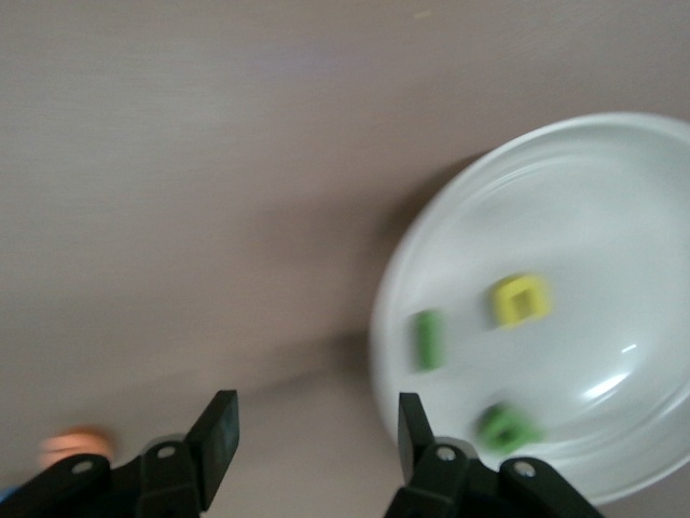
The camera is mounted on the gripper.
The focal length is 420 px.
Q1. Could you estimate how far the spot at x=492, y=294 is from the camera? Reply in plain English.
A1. From the viewpoint of this photo, the spot at x=492, y=294 is 0.214 metres away.

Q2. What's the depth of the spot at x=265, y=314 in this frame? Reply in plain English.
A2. Along the camera's viewing axis, the spot at x=265, y=314 is 0.212 metres out.

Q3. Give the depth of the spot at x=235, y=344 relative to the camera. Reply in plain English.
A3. The estimated depth of the spot at x=235, y=344 from the camera is 0.214 metres.

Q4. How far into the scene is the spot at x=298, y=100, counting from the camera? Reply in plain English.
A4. The spot at x=298, y=100 lies at roughly 0.190 metres from the camera.

